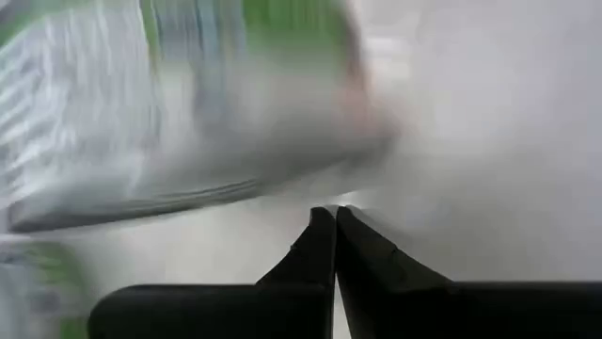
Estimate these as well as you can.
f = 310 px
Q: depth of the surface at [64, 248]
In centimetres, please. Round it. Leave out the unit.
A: 15
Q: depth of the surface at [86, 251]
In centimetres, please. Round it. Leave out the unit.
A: 15
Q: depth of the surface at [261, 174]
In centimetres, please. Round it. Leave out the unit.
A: 13
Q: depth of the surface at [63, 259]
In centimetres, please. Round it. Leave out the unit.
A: 15
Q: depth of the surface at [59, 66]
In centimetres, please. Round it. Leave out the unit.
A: 16
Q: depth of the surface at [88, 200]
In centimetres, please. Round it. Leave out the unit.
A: 16
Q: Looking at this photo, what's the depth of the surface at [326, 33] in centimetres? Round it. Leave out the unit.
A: 12
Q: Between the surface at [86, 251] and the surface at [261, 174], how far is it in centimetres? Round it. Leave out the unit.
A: 10
